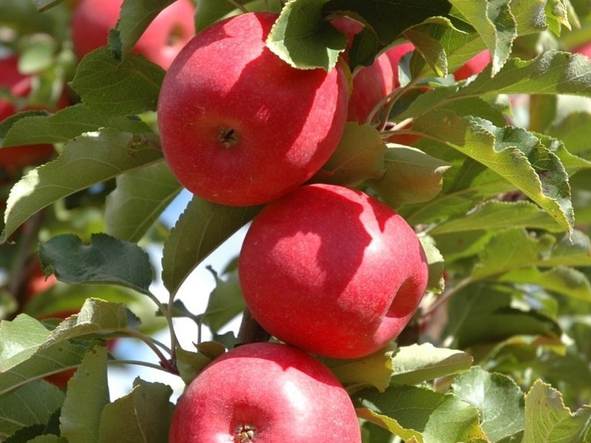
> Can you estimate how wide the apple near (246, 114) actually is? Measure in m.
The real-world width of the apple near (246, 114) is close to 0.079 m.
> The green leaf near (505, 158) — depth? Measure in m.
The z-distance from the camera to the green leaf near (505, 158) is 0.643 m.
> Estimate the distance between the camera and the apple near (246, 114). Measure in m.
The camera sees the apple near (246, 114) at a depth of 0.620 m.
